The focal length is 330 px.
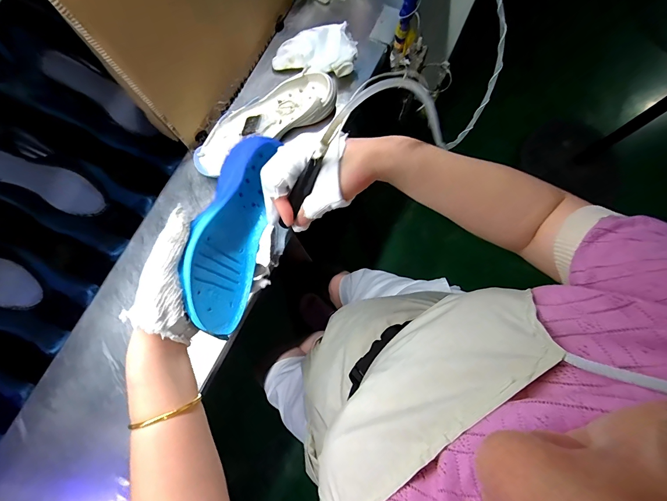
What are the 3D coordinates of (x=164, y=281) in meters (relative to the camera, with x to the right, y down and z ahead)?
(-0.155, 0.029, 0.301)

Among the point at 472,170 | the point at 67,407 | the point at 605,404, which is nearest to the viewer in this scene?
the point at 605,404

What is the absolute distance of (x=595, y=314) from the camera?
22.8 cm

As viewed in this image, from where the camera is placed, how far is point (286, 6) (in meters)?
0.675

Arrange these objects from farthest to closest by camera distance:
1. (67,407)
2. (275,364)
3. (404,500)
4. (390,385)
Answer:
(275,364), (67,407), (390,385), (404,500)

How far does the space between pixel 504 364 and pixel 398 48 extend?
2.185 ft

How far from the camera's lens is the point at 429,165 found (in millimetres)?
309

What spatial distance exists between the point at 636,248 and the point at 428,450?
0.209m

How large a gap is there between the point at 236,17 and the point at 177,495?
71.4cm

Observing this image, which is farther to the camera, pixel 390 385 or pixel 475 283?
pixel 475 283

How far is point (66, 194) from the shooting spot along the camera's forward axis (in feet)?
2.023

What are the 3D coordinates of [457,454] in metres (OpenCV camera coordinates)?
(0.081, 0.133, 0.214)

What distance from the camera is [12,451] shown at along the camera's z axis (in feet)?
1.665

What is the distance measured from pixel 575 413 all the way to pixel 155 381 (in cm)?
31.7

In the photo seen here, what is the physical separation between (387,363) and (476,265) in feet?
3.188

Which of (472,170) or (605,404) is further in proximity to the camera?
(472,170)

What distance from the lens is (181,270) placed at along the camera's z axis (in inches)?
12.51

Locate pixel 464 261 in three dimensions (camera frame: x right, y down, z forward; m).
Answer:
(0.468, 0.038, 1.172)

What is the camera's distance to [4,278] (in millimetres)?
580

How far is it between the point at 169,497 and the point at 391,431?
0.191 metres

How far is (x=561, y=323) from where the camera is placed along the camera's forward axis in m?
0.230

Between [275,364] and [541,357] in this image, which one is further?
[275,364]

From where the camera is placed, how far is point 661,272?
0.705 ft
